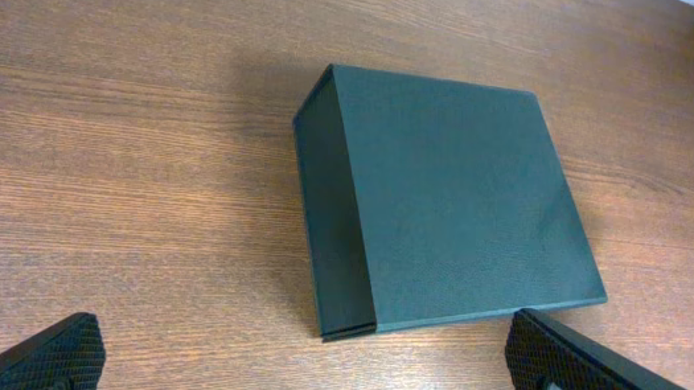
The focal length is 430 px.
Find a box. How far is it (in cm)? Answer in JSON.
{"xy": [448, 242], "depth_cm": 28.1}
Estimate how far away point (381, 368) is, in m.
0.321
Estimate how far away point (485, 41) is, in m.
0.530
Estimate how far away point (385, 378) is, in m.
0.319
